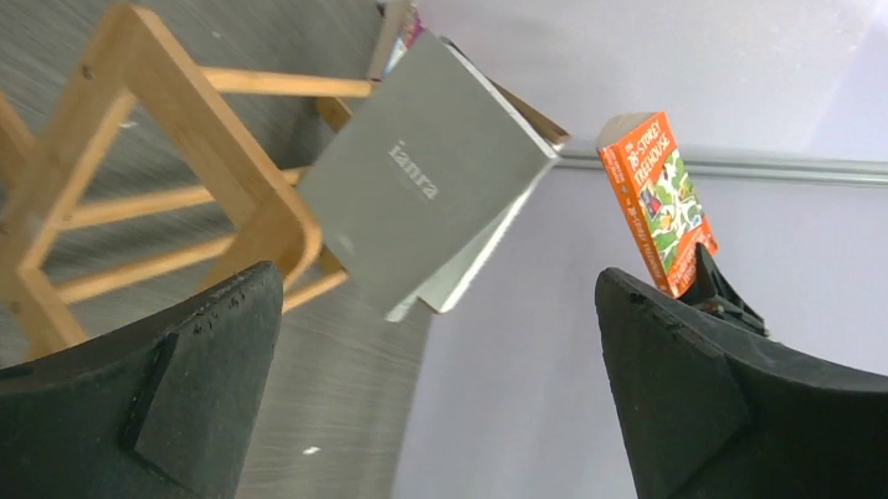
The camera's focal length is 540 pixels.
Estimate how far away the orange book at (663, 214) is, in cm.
65.1
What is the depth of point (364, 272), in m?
0.50
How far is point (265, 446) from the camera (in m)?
0.57
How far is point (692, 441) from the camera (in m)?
0.09
